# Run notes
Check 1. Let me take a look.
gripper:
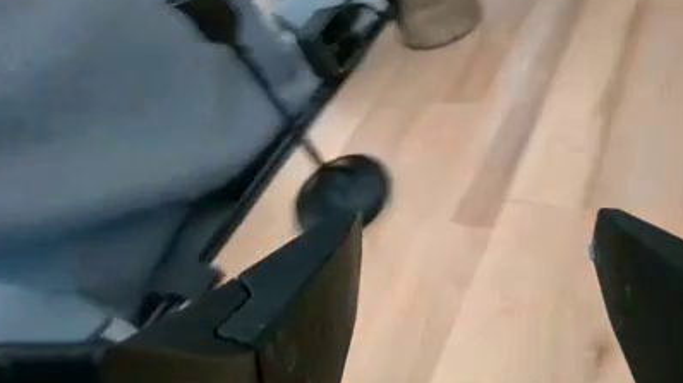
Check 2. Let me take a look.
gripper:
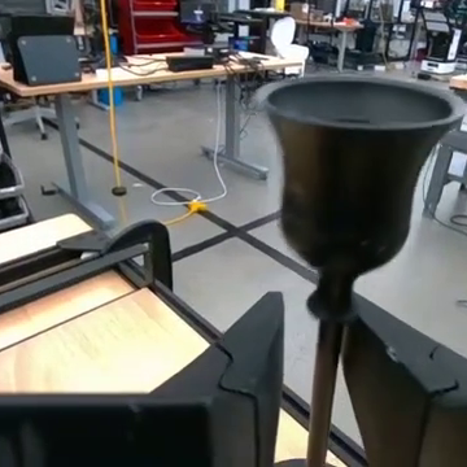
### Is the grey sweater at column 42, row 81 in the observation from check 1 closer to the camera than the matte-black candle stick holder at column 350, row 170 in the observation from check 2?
Nope

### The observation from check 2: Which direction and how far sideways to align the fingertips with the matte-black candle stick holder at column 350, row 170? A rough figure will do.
3 millimeters to the right

